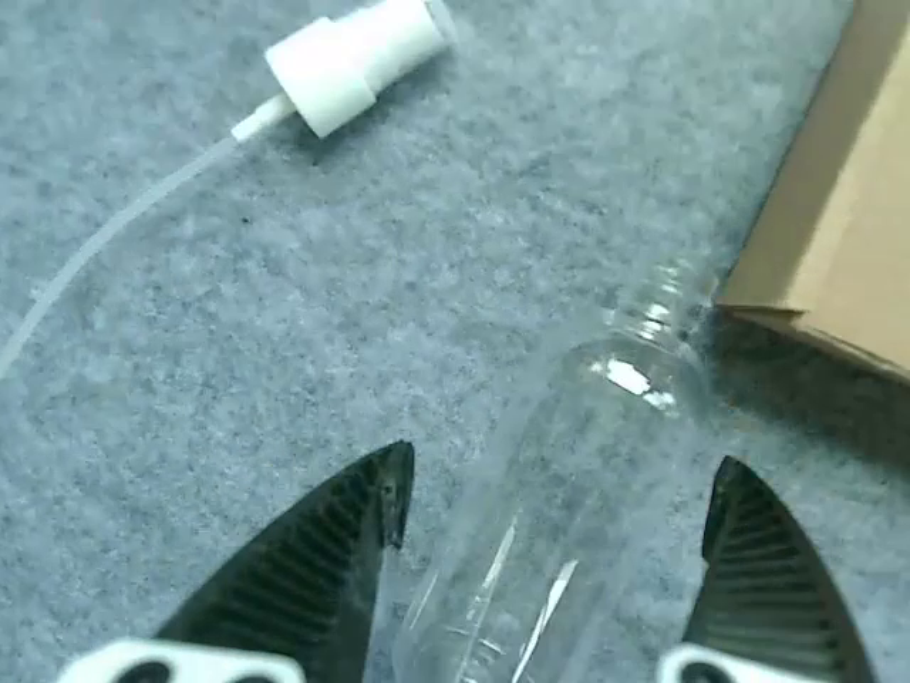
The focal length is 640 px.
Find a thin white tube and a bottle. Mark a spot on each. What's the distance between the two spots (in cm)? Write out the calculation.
Thin white tube: at (219, 150), depth ≈ 16.8 cm
Bottle: at (545, 547), depth ≈ 16.7 cm
Gap across the image ≈ 13.4 cm
Depth gap = 16.8 − 16.7 = 0.1 cm
Straight-line distance = √(gap across the image² + depth gap²) = √(13.4² + 0.1²) = 13.4 cm
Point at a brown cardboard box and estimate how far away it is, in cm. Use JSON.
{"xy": [819, 276], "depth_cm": 11.3}
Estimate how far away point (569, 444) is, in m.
0.16
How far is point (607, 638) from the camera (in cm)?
16.8
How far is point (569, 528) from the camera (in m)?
0.17
